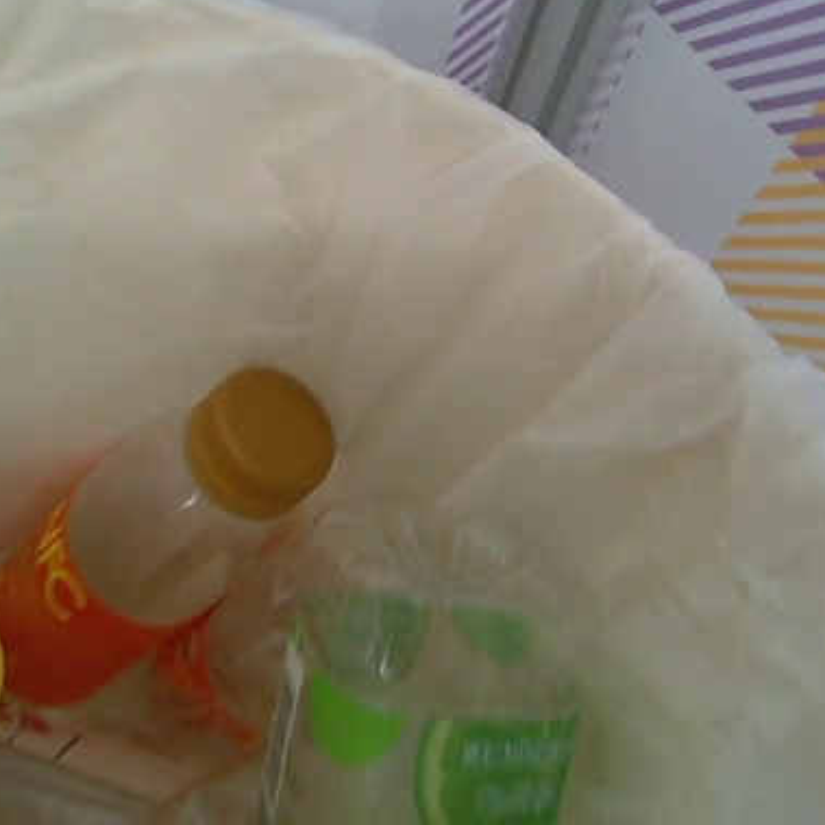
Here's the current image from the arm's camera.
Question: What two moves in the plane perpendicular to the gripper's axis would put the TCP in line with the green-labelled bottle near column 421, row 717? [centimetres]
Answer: right: 0.1; down: 6.8

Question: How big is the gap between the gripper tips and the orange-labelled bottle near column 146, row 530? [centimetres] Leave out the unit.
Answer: 17.2

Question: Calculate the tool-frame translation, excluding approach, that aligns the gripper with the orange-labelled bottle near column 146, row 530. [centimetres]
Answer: left: 7.7; down: 9.3

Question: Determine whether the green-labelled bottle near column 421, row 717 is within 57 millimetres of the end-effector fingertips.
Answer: No.

